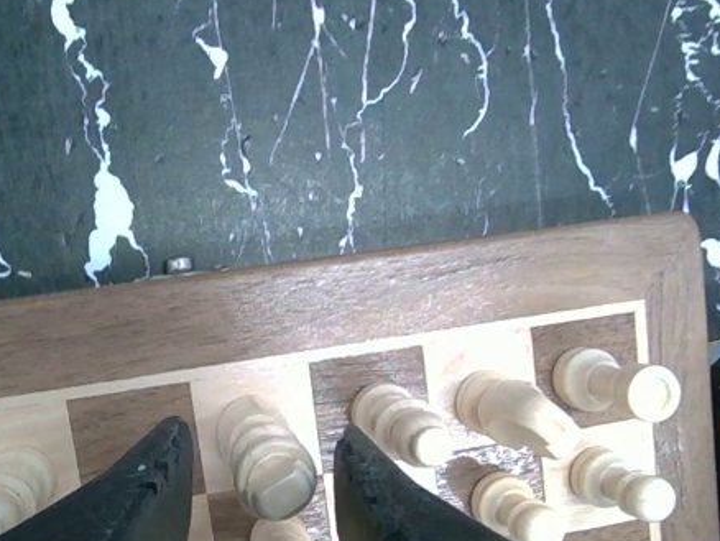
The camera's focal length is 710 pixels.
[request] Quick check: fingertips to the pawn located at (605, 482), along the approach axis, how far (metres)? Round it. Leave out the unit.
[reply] 0.01
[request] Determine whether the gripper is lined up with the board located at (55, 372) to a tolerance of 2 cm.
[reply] no
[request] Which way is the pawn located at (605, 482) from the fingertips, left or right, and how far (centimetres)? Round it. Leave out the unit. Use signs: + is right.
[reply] 9
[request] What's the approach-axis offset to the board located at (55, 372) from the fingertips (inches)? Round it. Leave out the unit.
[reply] 1
